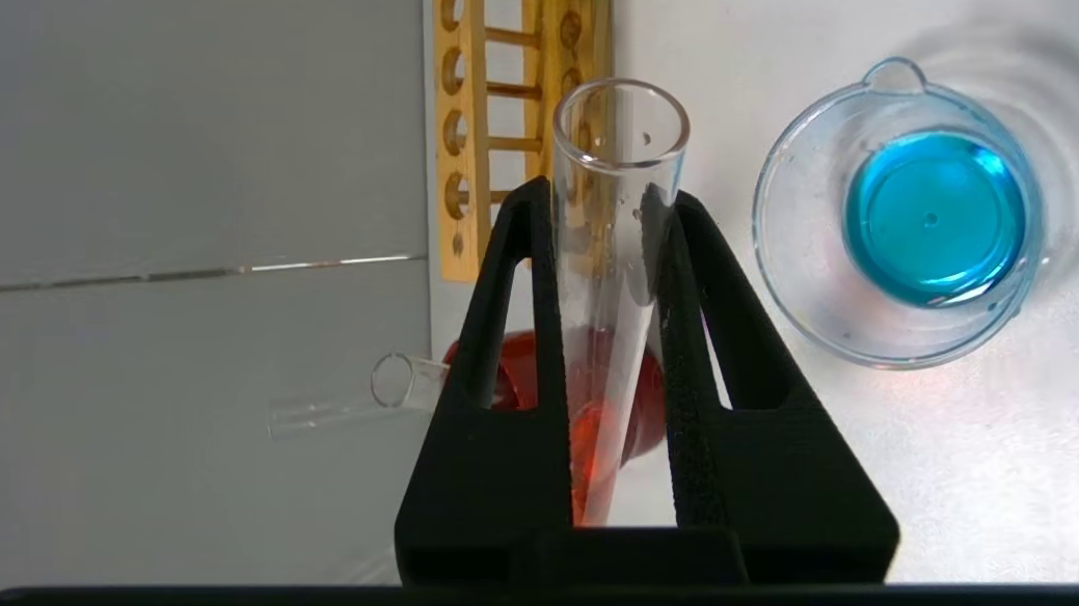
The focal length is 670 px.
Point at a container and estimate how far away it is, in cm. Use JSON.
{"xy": [899, 216], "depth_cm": 23.7}
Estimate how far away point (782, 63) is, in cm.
27.5
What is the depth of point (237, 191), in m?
0.451
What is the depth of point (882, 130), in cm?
24.0
